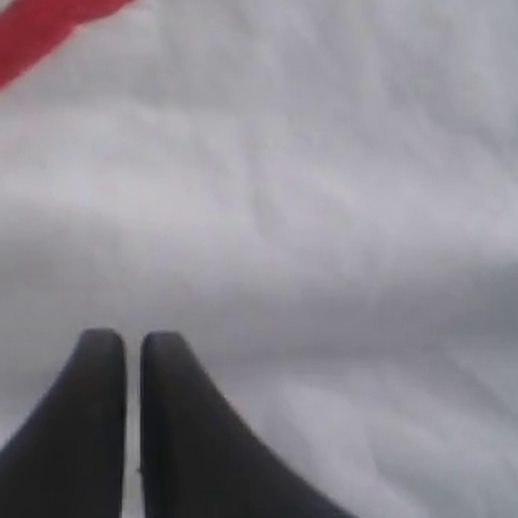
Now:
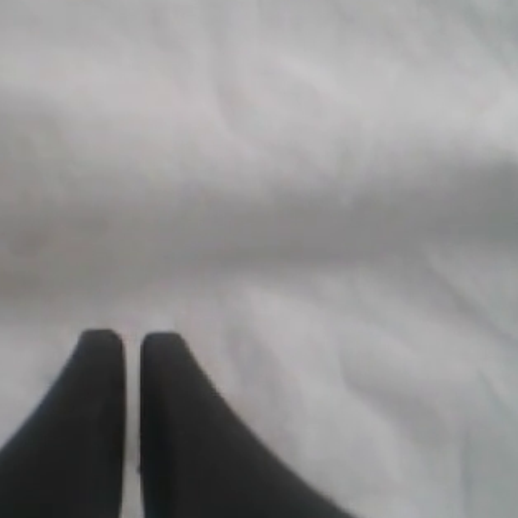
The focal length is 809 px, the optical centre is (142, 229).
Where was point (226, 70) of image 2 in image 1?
[262, 186]
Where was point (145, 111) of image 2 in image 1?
[191, 223]
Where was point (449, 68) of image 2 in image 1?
[464, 181]
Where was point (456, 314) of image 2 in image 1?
[479, 405]
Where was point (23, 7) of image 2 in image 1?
[87, 138]
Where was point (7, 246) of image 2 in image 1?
[71, 343]
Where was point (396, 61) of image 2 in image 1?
[415, 176]
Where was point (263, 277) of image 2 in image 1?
[298, 371]
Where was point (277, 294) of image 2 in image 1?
[312, 386]
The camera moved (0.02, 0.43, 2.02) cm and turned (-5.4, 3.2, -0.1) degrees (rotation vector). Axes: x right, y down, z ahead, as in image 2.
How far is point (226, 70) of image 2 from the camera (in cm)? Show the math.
Same point in image 1: (262, 186)
Lens distortion: small
Corrected for the turn = (262, 186) rotated by (5.4, -3.2, 0.1) degrees = (217, 110)
Shift in y = 110 - 70 = 40 px
Pixels from centre = 110 - 229 = -119 px
Depth = (focal length · move down - pixels from centre · move ahead) / shift = (809 · 0.43 - (-119) · 2.02) / 40 = (347.87 - (-240.38)) / 40 = 588.25 / 40 = 14.7 cm
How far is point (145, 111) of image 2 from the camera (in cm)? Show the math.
Same point in image 1: (191, 223)
Lens distortion: small
Corrected for the turn = (191, 223) rotated by (5.4, -3.2, 0.1) degrees = (146, 147)
Shift in y = 147 - 111 = 36 px
Pixels from centre = 147 - 229 = -82 px
Depth = (focal length · move down - pixels from centre · move ahead) / shift = (809 · 0.43 - (-82) · 2.02) / 36 = (347.87 - (-165.64)) / 36 = 513.51 / 36 = 14.3 cm
